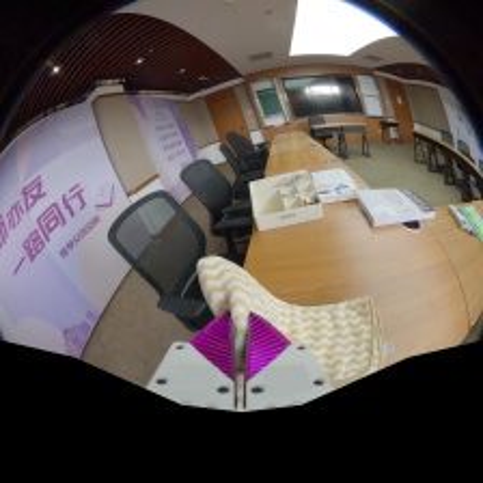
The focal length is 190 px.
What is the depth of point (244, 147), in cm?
255.2
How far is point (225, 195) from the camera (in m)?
1.500
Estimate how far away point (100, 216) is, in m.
1.779
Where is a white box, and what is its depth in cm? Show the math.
Position in the image: (277, 201)
Edges: (253, 206), (315, 194)
Size in the image = sqrt((315 - 253)**2 + (206 - 194)**2) = 63 px
Physical size ~ 20.9 cm
Distance from the camera = focal length * physical size / size in the image = 190 * 20.9 / 63 = 63.0 cm
